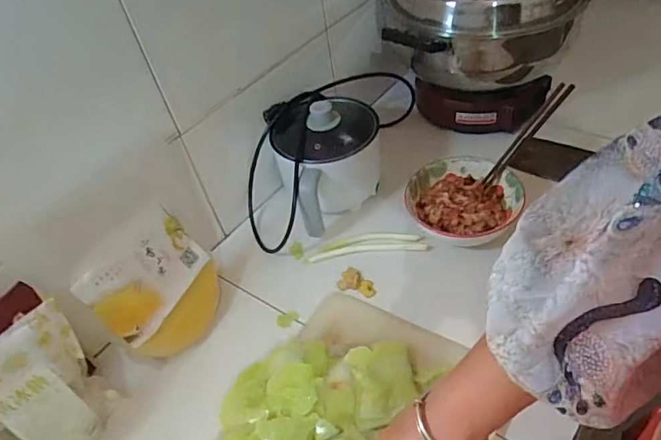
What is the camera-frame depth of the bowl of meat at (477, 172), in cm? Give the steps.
Edges: (403, 201), (525, 201)
Physical span across the view ≈ 19.2 cm
Span in the image = 525 - 403 = 122 px
Focal length ≈ 500 px
Depth = focal length * physical span / span in the image = 500 * 19.2 / 122 = 78.7 cm
